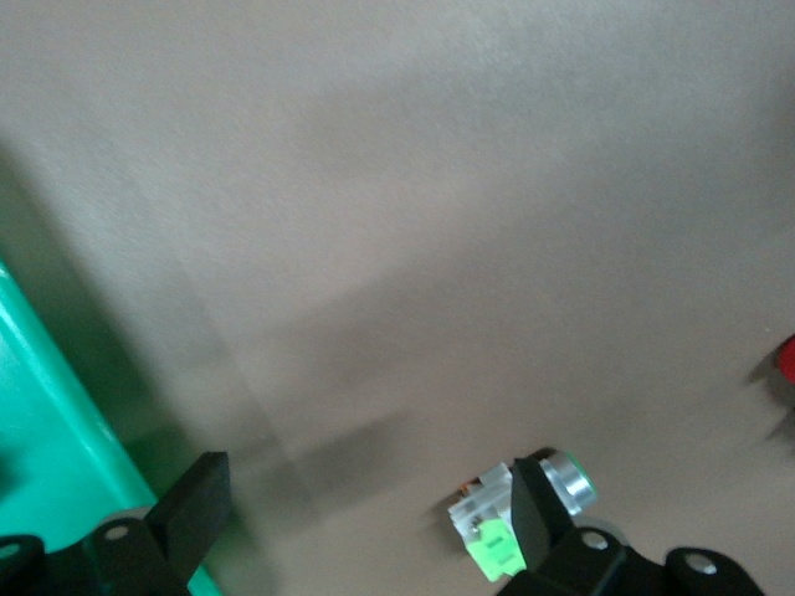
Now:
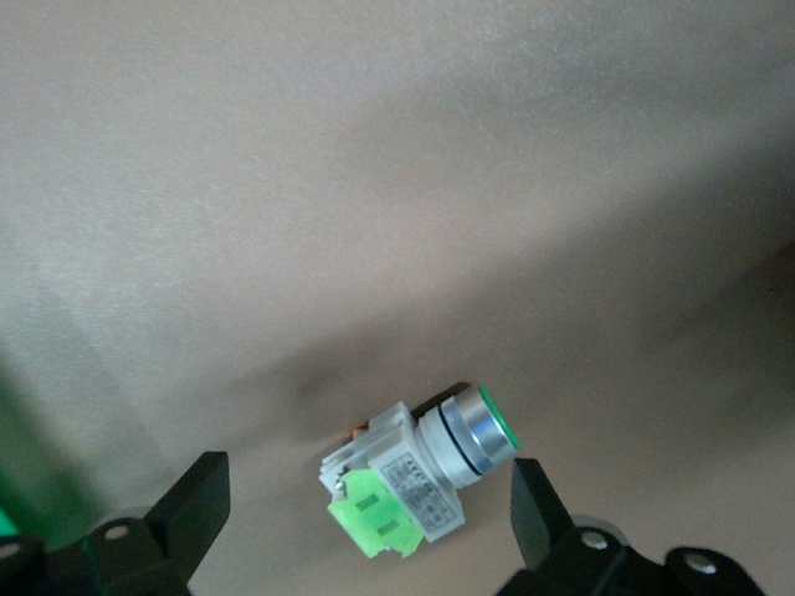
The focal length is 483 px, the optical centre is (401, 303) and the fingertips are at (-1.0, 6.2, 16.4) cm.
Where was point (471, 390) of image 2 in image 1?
[560, 455]
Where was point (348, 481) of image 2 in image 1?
[483, 528]
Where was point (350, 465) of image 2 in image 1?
[481, 515]
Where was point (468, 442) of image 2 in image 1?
[564, 493]
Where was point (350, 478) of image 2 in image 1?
[485, 526]
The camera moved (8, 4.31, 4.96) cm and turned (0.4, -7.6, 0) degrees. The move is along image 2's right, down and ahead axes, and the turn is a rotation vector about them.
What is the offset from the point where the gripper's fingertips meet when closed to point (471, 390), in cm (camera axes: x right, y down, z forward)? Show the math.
Same point in image 1: (560, 455)
Lens distortion: small
Without the rotation = (560, 455) rotated by (-0.4, 7.6, 0) degrees = (635, 467)
Parallax in x = 635 - 471 = 164 px
Pixels from centre = 635 - 401 = 234 px
Depth = (focal length · move right - pixels from centre · move ahead) / parallax = (483 · 8 - 234 · 4.96) / 164 = (3864 - 1160.64) / 164 = 2703.36 / 164 = 16.5 cm
Right of the camera = (x - centre x) · depth / focal length = (471 - 401) · 16.5 / 483 = 2.4 cm
Down from the camera = (y - centre y) · depth / focal length = (390 - 303) · 16.5 / 483 = 3.0 cm
From the fingertips = (right, down, depth) - fingertips = (2.4, 3.0, 16.5) - (-1.0, 6.2, 16.4) = (3.4, -3.2, 0.1) cm
Between the fingers? no
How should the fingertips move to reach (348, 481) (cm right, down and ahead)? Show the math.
Same point in image 1: (483, 528)
Lens distortion: small
Without the rotation = (483, 528) rotated by (-0.4, 7.6, 0) degrees = (551, 539)
Parallax in x = 551 - 348 = 203 px
Pixels from centre = 551 - 401 = 150 px
Depth = (focal length · move right - pixels from centre · move ahead) / parallax = (483 · 8 - 150 · 4.96) / 203 = (3864 - 744) / 203 = 3120 / 203 = 15.4 cm
Right of the camera = (x - centre x) · depth / focal length = (348 - 401) · 15.4 / 483 = -1.7 cm
Down from the camera = (y - centre y) · depth / focal length = (481 - 303) · 15.4 / 483 = 5.7 cm
From the fingertips = (right, down, depth) - fingertips = (-1.7, 5.7, 15.4) - (-1.0, 6.2, 16.4) = (-0.7, -0.5, -1.0) cm
Between the fingers? yes
